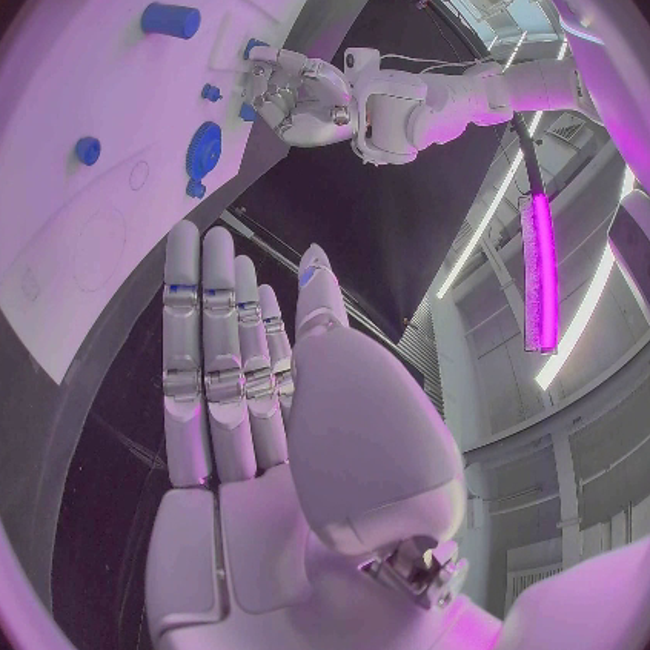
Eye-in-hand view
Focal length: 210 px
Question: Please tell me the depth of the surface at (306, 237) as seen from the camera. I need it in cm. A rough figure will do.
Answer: It's about 112 centimetres away.

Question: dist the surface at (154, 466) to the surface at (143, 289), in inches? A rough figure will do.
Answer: Around 25 inches.

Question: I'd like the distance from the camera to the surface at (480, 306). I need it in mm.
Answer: About 2459 millimetres from the camera.

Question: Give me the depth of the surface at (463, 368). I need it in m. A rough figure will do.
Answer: Looks like 2.00 metres.

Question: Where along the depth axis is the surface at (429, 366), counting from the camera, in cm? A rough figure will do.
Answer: About 158 centimetres.

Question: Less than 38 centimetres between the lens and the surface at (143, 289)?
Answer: Yes

